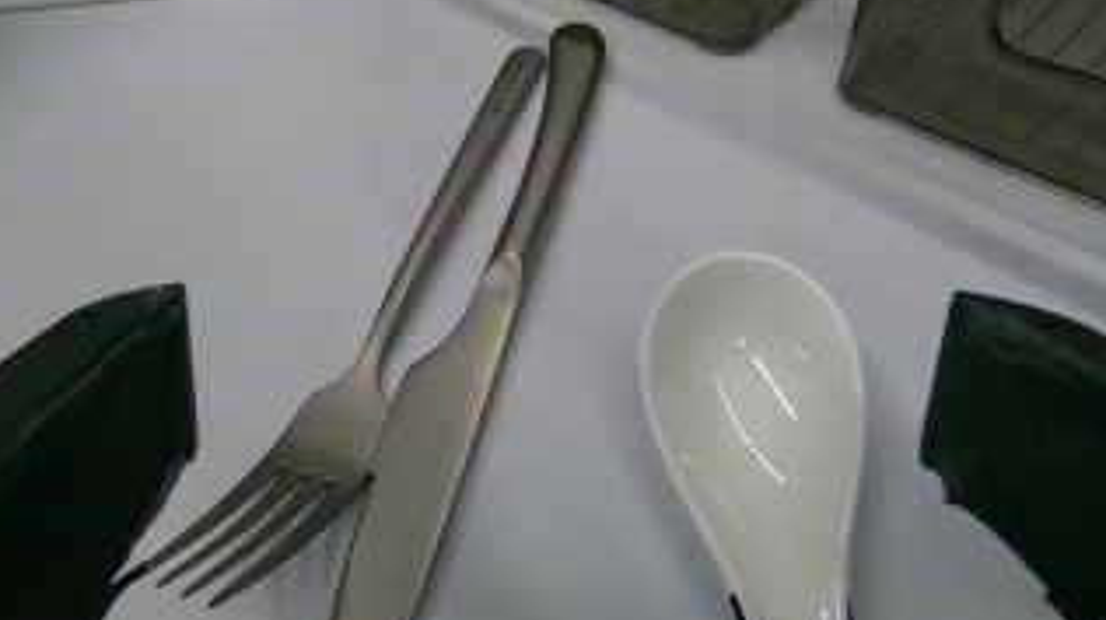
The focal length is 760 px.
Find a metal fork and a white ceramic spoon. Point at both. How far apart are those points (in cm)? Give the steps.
Metal fork: pixel (351, 415), depth: about 16.9 cm
White ceramic spoon: pixel (754, 394), depth: about 14.9 cm
Difference across the image: about 8.2 cm
Depth difference = 16.9 - 14.9 = 2.0 cm
Total distance = sqrt(difference across the image^2 + depth difference^2) = sqrt(8.2^2 + 2.0^2) = 8.4 cm
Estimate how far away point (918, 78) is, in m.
0.20
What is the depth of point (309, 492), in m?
0.16
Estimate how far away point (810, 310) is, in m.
0.15
